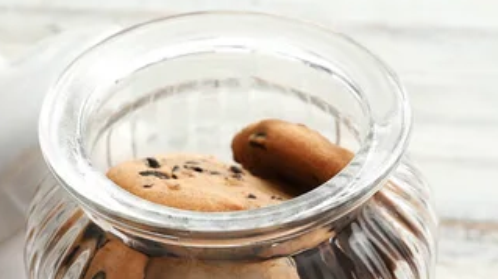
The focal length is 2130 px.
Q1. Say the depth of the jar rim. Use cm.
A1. 60.6

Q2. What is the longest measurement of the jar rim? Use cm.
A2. 10.0

